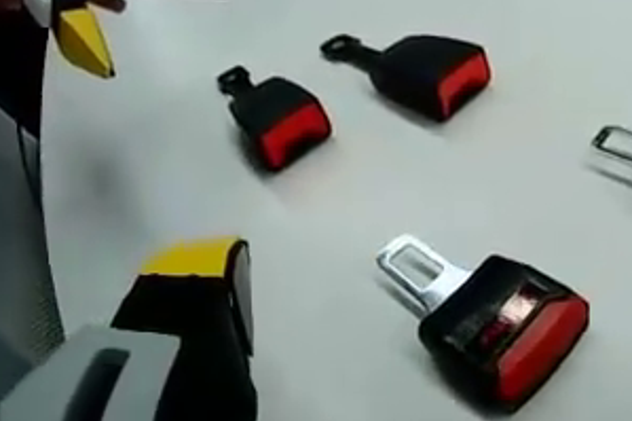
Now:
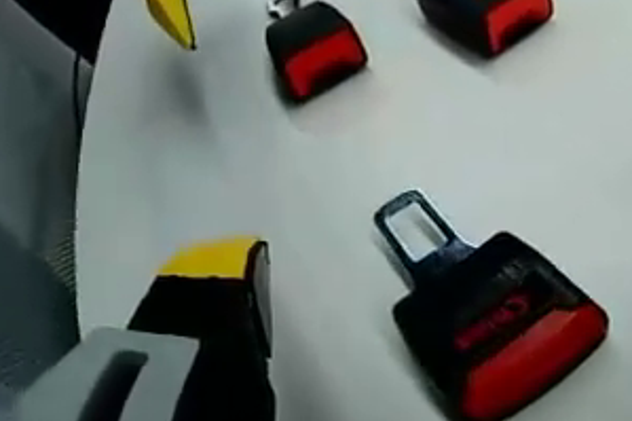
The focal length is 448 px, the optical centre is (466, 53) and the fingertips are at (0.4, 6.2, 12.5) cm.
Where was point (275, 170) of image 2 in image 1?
[264, 232]
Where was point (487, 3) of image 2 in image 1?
[438, 73]
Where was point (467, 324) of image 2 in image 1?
[484, 325]
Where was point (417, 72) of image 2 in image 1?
[378, 138]
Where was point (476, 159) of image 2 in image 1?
[448, 206]
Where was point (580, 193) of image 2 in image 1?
[540, 222]
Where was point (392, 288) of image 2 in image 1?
[404, 318]
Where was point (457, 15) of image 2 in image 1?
[410, 86]
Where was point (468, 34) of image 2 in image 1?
[421, 102]
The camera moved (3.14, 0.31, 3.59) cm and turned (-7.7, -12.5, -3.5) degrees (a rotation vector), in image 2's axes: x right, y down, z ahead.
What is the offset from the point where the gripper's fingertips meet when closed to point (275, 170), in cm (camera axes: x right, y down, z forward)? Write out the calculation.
Match in image 1: (264, 232)
Lens distortion: too large to triangulate
Depth ≈ 20.8 cm
Right of the camera ≈ -9.7 cm
Down from the camera ≈ 6.0 cm
Offset = (right, down, depth) - fingertips = (-9.7, 6.0, 20.8) - (0.4, 6.2, 12.5) = (-10.1, -0.2, 8.3) cm
Between the fingers? no
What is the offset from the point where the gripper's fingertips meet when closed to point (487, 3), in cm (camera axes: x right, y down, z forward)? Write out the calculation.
Match in image 1: (438, 73)
Lens distortion: small
Corrected for the turn = (438, 73) rotated by (7.7, 12.5, 3.5) degrees = (537, 14)
Shift in x = 537 - 487 = 50 px
Pixels from centre = 537 - 466 = 71 px
Depth = (focal length × move right - pixels from centre × move ahead) / shift = (448 × 3.14 - 71 × 3.59) / 50 = (1406.72 - 254.89) / 50 = 1151.83 / 50 = 23.0 cm
Right of the camera = (x - centre x) × depth / focal length = (487 - 466) × 23.0 / 448 = 1.1 cm
Down from the camera = (y - centre y) × depth / focal length = (3 - 53) × 23.0 / 448 = -2.6 cm
Offset = (right, down, depth) - fingertips = (1.1, -2.6, 23.0) - (0.4, 6.2, 12.5) = (0.7, -8.8, 10.5) cm
Between the fingers? no
